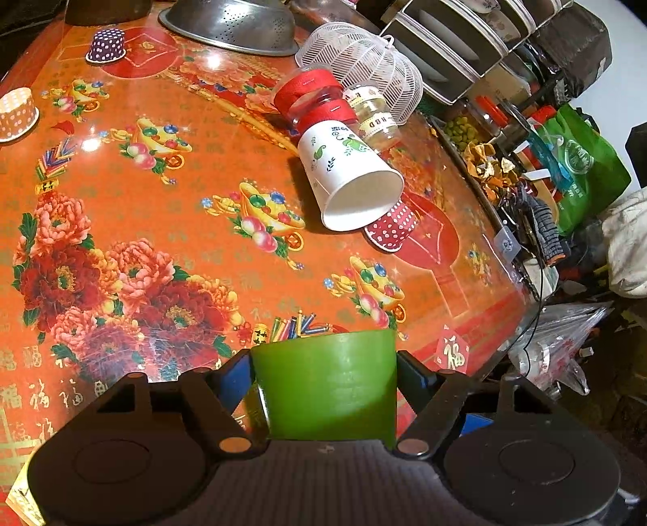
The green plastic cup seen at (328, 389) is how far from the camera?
Approximately 115 mm
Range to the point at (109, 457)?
Approximately 45 mm
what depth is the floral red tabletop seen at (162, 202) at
Approximately 182 mm
